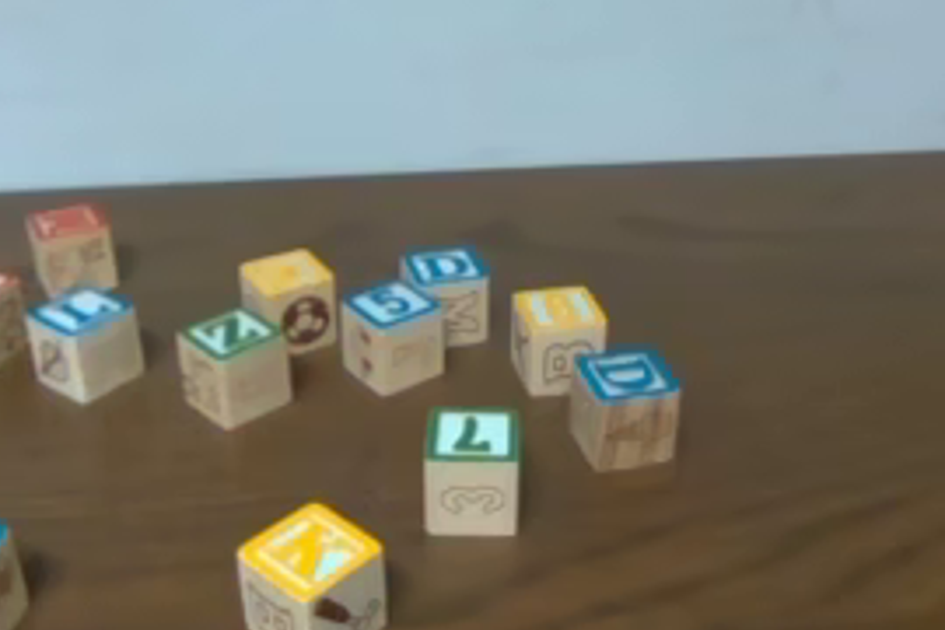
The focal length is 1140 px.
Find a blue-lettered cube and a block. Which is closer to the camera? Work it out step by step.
Blue-lettered cube: pixel (89, 355), depth ≈ 42.2 cm
Block: pixel (313, 561), depth ≈ 31.4 cm
Compare the depths: 31.4 < 42.2
Closer to the camera: block
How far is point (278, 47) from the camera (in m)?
0.58
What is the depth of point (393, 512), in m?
0.38
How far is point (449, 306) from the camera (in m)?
0.46
